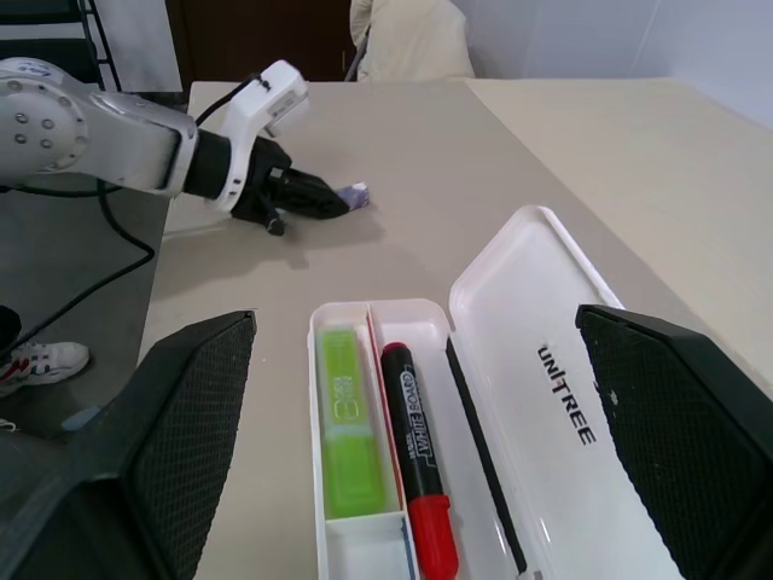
If a vertical line is drawn on the image halfway between the thin black strip near (489, 470) and the green marker near (350, 453), is the thin black strip near (489, 470) to its right or left?
A. left B. right
B. right
If you traced a finger across the picture starting from its left side, would it hit the thin black strip near (489, 470) after the green marker near (350, 453)?
A. no B. yes
B. yes
